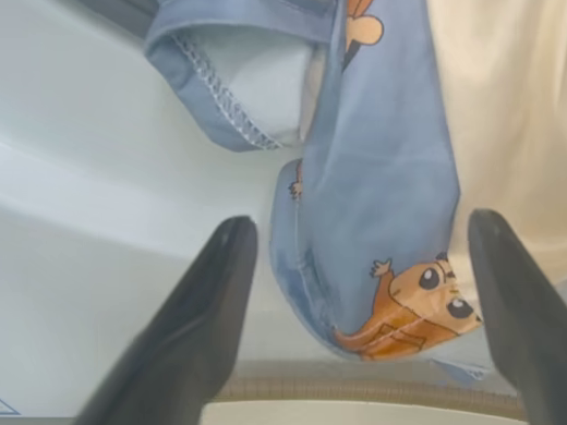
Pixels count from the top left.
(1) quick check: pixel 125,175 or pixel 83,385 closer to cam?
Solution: Pixel 125,175
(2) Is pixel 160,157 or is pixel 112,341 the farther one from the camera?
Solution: Pixel 112,341
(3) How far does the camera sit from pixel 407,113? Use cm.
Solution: 15.0cm
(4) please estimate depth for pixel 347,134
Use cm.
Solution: 15.2cm
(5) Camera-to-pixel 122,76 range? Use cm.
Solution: 17.4cm
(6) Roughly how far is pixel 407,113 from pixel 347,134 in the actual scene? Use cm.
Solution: 1.8cm
